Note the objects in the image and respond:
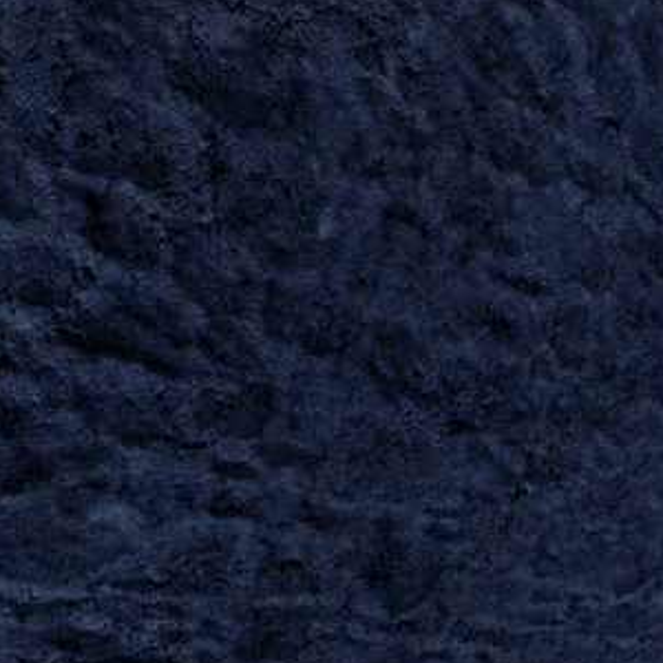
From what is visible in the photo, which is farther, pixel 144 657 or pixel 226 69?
pixel 144 657

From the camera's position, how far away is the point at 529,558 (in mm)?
2793

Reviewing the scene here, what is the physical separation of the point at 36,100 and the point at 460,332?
1.40m

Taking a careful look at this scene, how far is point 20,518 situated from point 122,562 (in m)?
0.31

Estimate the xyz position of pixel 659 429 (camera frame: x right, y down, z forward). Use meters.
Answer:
(1.42, 0.44, 3.03)

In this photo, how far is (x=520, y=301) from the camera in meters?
2.46

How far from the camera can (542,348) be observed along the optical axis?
101 inches

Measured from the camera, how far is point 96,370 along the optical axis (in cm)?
180

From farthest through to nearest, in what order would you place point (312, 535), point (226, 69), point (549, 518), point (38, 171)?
point (549, 518)
point (312, 535)
point (226, 69)
point (38, 171)

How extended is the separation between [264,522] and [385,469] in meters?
0.45

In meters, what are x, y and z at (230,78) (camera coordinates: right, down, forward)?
(-0.25, -0.61, 1.83)

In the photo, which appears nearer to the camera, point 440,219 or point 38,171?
point 38,171

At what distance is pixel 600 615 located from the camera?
3137mm

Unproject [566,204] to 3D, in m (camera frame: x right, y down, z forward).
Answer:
(0.80, -0.41, 2.47)

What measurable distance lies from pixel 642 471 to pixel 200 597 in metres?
2.01

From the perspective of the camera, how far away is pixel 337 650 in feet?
7.88

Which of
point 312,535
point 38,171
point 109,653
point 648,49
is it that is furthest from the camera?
point 648,49

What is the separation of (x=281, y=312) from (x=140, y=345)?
408 mm

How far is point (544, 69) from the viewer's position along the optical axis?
2.30 m

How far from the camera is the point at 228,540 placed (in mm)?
2086

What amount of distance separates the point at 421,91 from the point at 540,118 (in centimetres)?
47

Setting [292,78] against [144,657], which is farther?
[144,657]

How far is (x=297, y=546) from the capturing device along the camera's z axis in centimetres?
222
